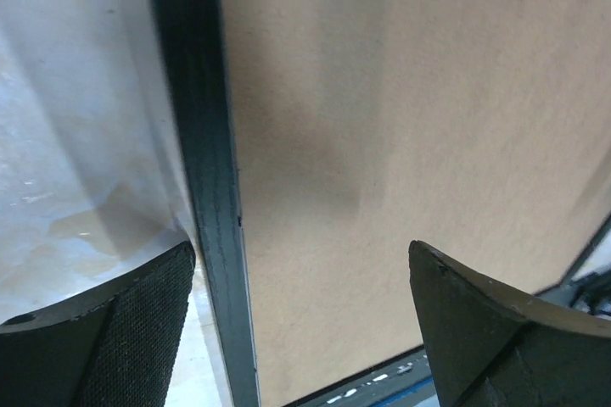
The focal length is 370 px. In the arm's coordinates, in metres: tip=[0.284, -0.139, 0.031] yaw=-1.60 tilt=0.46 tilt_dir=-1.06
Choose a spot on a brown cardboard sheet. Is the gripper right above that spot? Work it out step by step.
Brown cardboard sheet: pixel (444, 120)
Spot straight below the gripper: (284, 223)
Error right in the picture ≈ 0.078 m
Error up in the picture ≈ 0.036 m
Picture right, in the arm's axes = (cos(yaw), sin(yaw)) = (cos(-1.60), sin(-1.60)) = (-0.029, -1.000)
Picture up, in the arm's axes = (-sin(yaw), cos(yaw)) = (1.000, -0.029)
Move = error right × picture right + error up × picture up = 0.078 × (-0.029, -1.000) + 0.036 × (1.000, -0.029) = (0.034, -0.079) m
Target = tip + move = (0.284, -0.139) + (0.034, -0.079) = (0.318, -0.218) m
Length of the move = √(0.034² + (-0.079)²) = 0.086 m
Lined up (within 0.02 m)? 0.086 ≥ 0.02, so no
